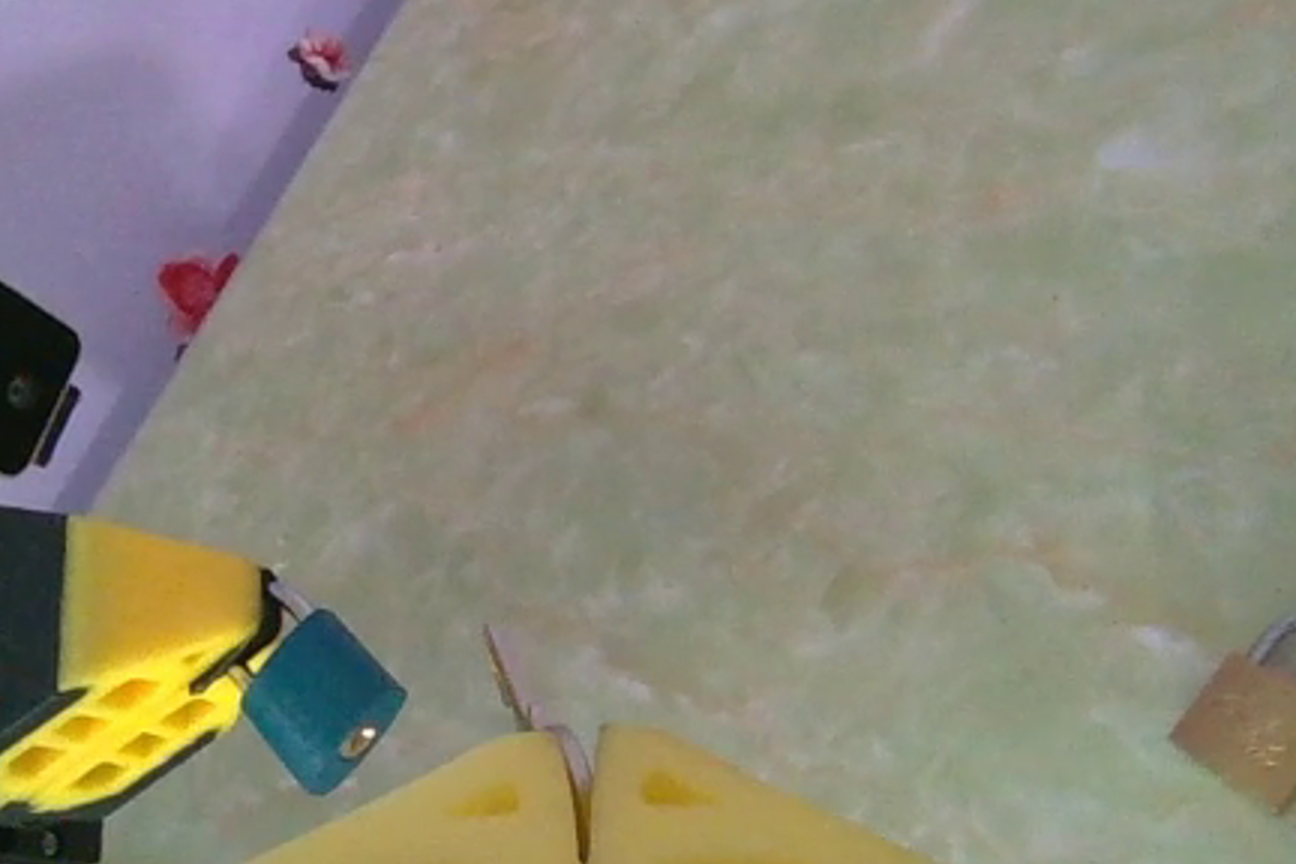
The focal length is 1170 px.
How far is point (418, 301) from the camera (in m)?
0.544
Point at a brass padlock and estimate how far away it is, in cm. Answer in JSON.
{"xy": [1261, 718], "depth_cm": 24.5}
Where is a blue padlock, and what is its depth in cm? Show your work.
Location: (325, 703)
Endpoints: (259, 729), (352, 636)
Span in pixels = √((352 − 259)² + (729 − 636)²) = 132 px
Real span ≈ 2.4 cm
Depth = focal length × real span ÷ span in pixels = 1170 × 2.4 ÷ 132 = 21.3 cm
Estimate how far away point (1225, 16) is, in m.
0.350
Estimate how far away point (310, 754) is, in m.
0.211
